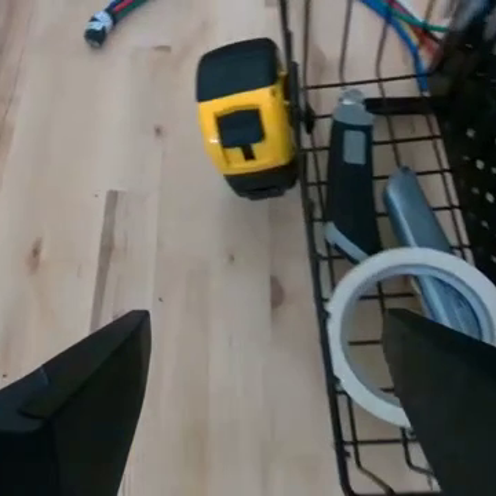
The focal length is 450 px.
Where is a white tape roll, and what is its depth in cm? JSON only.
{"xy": [339, 327], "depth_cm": 26.0}
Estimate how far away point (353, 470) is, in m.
0.286
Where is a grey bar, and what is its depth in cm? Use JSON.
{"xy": [419, 219], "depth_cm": 29.0}
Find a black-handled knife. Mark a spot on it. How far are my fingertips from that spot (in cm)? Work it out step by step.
Where the fingertips would meet: at (267, 326), depth ≈ 10.9 cm
Black-handled knife: at (346, 164), depth ≈ 30.3 cm
Ahead = object depth - fingertip depth = 30.3 - 10.9 = 19.4 cm
Right of the fingertips ≈ 7.2 cm
Down from the fingertips ≈ -7.7 cm
Distance = √(ahead² + right² + down²) = √(19.4² + 7.2² + (-7.7)²) = 22.1 cm
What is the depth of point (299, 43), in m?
0.423
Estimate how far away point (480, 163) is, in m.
0.302
